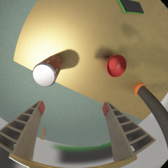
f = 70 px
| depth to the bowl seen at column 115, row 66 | 29.4 centimetres. |
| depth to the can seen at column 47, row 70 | 15.4 centimetres. |
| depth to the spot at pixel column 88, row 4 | 15.9 centimetres. |
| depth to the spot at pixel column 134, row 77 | 34.2 centimetres. |
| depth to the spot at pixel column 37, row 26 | 17.6 centimetres. |
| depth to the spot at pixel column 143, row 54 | 27.9 centimetres. |
